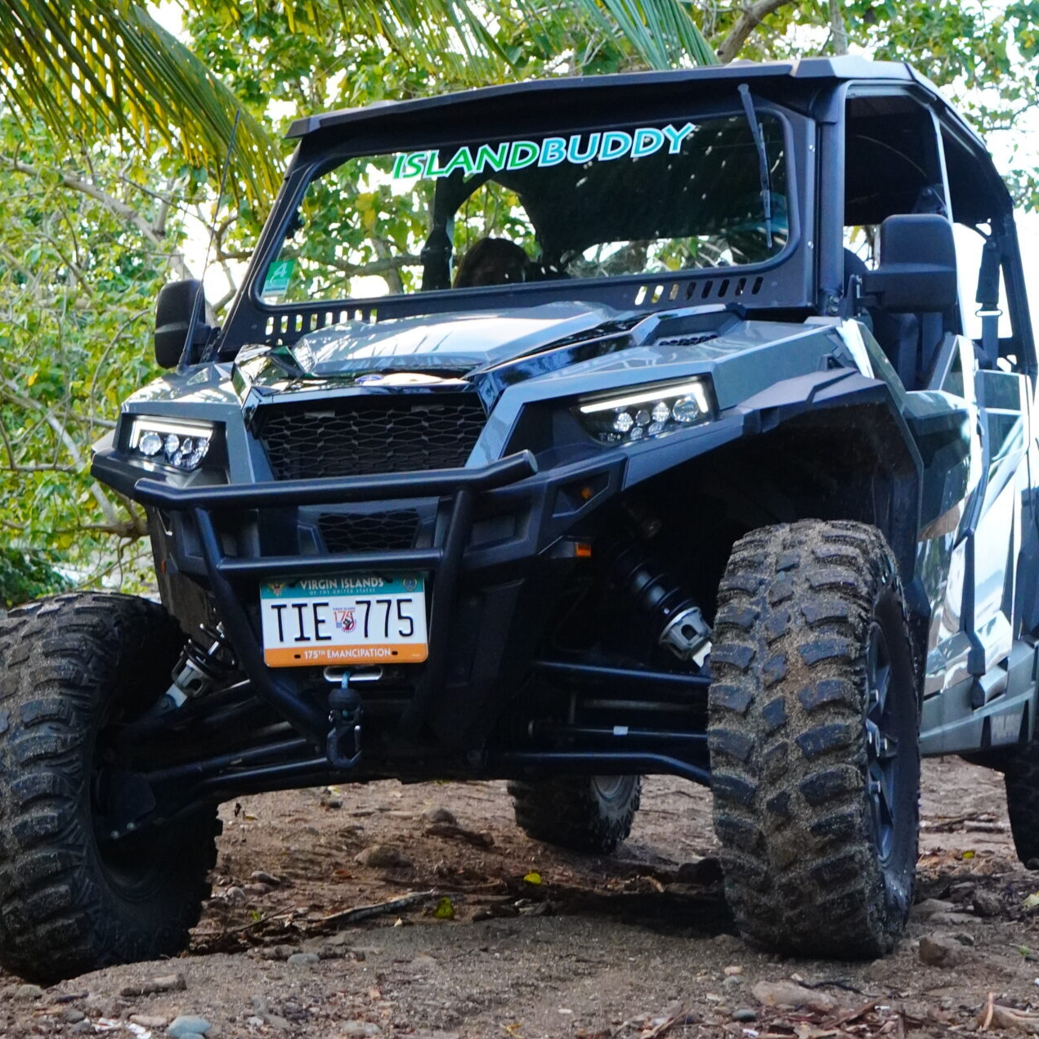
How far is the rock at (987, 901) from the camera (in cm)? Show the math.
Endpoints: (968, 905), (1005, 905)
Physical size ≈ 9.9 cm
Apparent size = 1005 − 968 = 37 px
Focal length ≈ 1770 px
Distance = focal length × physical size ÷ apparent size = 1770 × 9.9 ÷ 37 = 473.6 cm
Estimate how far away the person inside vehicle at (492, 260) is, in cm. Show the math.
Endpoints: (457, 270), (530, 263)
Physical size ≈ 20.7 cm
Apparent size = √((530 − 457)² + (270 − 263)²) = 73 px
Distance = focal length × physical size ÷ apparent size = 1770 × 20.7 ÷ 73 = 501.9 cm
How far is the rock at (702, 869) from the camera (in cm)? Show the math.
Endpoints: (675, 880), (721, 867)
Physical size ≈ 15.7 cm
Apparent size = √((721 − 675)² + (880 − 867)²) = 48 px
Distance = focal length × physical size ÷ apparent size = 1770 × 15.7 ÷ 48 = 578.9 cm
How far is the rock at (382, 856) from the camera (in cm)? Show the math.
Endpoints: (355, 858), (408, 859)
Physical size ≈ 18.6 cm
Apparent size = √((408 − 355)² + (859 − 858)²) = 53 px
Distance = focal length × physical size ÷ apparent size = 1770 × 18.6 ÷ 53 = 621.2 cm
